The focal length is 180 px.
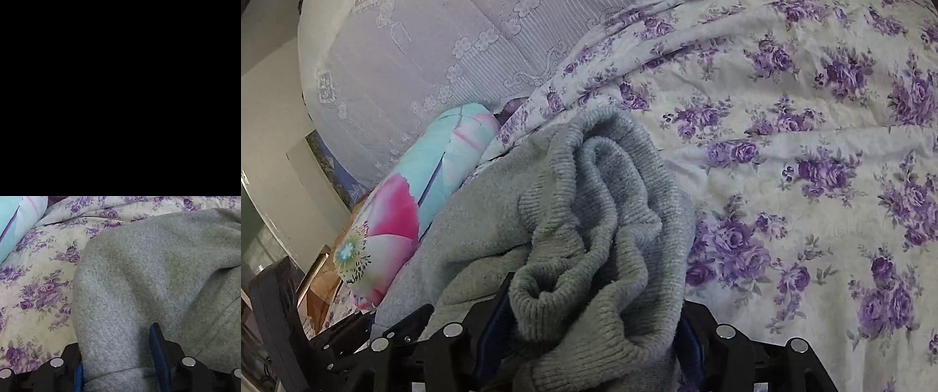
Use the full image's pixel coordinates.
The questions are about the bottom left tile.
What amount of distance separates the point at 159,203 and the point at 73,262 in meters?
0.19

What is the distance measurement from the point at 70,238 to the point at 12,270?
0.382 ft

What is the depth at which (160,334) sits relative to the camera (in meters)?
0.10

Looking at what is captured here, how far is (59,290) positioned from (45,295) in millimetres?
19

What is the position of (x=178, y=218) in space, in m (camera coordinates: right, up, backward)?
(0.060, 0.077, -0.164)

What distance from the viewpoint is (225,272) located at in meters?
0.12

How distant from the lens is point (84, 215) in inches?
12.86

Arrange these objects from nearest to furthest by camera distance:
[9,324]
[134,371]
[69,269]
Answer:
1. [134,371]
2. [9,324]
3. [69,269]

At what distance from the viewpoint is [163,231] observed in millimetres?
154

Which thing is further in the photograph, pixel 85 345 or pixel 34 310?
pixel 34 310

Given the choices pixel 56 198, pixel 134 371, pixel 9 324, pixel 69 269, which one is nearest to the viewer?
pixel 134 371

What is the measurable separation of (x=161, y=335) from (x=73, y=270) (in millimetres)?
174

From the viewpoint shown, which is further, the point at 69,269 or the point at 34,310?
the point at 69,269

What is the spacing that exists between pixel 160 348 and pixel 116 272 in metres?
0.07

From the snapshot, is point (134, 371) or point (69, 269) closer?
point (134, 371)

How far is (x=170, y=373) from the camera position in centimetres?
7.3

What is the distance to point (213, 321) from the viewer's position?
0.11m

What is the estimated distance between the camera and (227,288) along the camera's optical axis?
11.4 cm

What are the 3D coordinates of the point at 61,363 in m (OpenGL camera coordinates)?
(-0.029, -0.035, -0.079)

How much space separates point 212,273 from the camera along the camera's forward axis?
12.5cm

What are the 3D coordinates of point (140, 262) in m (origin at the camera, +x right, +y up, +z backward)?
(0.015, 0.024, -0.134)

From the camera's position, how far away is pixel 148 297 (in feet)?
0.40

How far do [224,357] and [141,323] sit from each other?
5.9 centimetres
